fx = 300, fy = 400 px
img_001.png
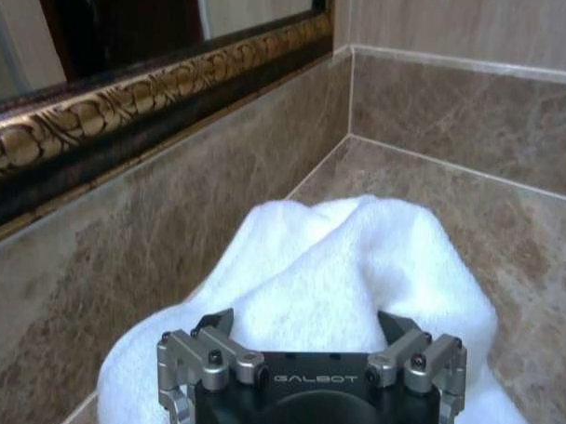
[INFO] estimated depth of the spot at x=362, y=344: 168 mm
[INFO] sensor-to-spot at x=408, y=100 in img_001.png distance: 475 mm
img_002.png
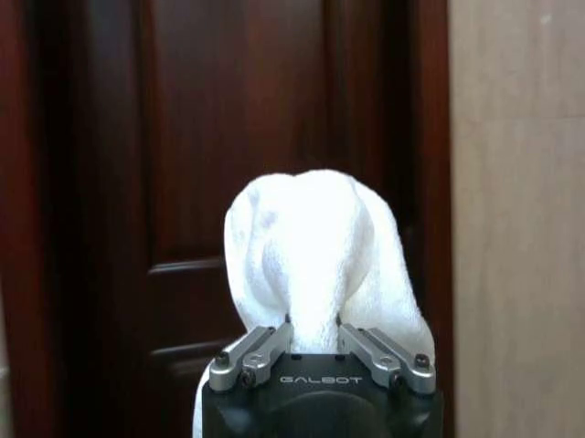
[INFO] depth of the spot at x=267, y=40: 642 mm
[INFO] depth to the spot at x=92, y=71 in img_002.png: 551 mm
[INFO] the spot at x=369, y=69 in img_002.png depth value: 665 mm
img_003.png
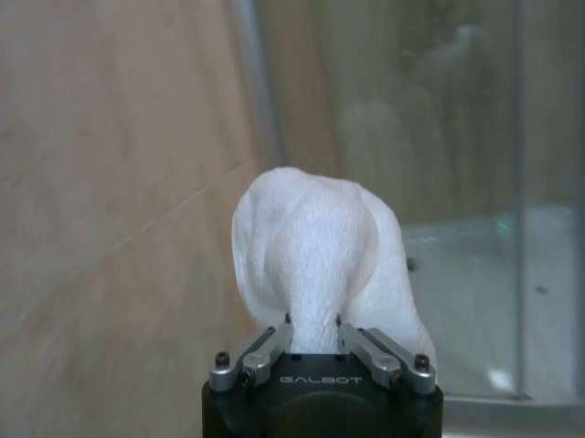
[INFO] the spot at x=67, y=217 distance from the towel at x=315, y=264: 184 mm
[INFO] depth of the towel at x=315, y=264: 186 mm
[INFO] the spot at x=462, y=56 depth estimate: 416 mm
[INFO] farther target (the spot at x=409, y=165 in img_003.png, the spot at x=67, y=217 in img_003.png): the spot at x=409, y=165 in img_003.png
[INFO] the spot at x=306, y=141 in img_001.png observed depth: 436 mm
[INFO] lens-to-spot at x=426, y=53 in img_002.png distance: 594 mm
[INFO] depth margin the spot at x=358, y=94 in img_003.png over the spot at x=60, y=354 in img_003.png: 263 mm
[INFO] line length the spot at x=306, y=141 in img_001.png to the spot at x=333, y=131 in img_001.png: 81 mm
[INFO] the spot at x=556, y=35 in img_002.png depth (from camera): 621 mm
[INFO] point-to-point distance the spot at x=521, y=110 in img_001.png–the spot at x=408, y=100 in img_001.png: 148 mm
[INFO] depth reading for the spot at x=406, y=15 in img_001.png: 453 mm
